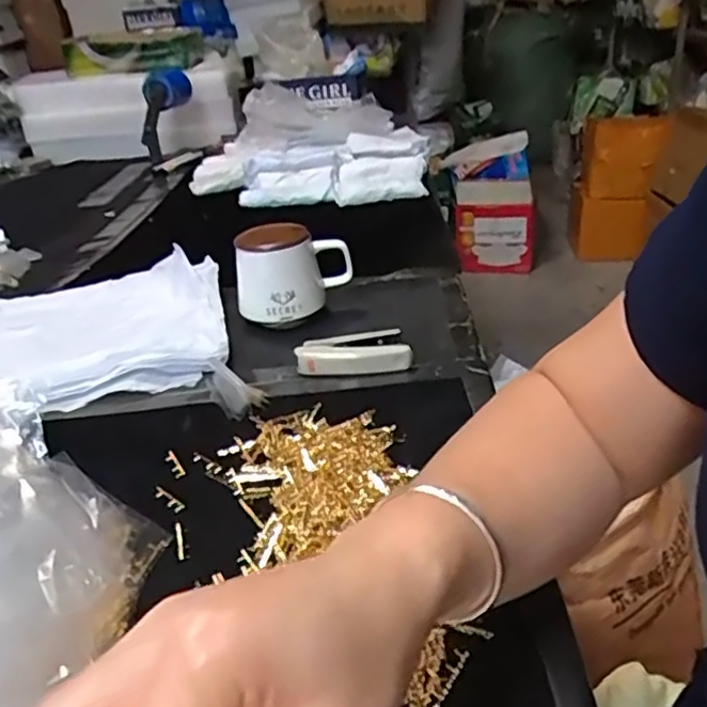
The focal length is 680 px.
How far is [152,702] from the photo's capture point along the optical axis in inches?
6.81

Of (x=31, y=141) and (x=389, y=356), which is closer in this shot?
(x=389, y=356)

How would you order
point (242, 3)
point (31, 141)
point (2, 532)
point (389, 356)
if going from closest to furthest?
point (2, 532)
point (389, 356)
point (31, 141)
point (242, 3)

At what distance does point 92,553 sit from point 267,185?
2.606ft

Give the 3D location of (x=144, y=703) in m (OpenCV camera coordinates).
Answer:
(-0.053, 0.090, 0.174)

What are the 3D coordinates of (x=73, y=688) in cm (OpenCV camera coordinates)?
(-7.8, 9.3, 18.9)

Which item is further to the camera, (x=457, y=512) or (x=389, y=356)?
(x=389, y=356)

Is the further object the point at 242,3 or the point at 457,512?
the point at 242,3

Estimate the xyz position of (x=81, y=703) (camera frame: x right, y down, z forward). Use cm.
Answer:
(-7.3, 9.4, 18.3)

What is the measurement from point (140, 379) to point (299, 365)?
5.47 inches

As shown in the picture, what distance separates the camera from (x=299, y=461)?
1.550 ft

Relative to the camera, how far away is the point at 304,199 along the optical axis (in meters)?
1.059

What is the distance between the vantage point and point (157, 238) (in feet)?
3.352

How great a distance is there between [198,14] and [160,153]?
1.115 m

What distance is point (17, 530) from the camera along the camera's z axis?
372 millimetres

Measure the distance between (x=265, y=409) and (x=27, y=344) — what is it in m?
0.294

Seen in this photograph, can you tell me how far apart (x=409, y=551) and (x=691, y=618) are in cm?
64.5

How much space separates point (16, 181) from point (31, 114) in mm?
234

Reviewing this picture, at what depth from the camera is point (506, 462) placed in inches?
11.97

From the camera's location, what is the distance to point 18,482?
420mm

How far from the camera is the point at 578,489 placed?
1.046ft

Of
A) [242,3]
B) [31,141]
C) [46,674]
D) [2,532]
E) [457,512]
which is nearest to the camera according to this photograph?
[457,512]

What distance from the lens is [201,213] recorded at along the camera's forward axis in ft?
3.567
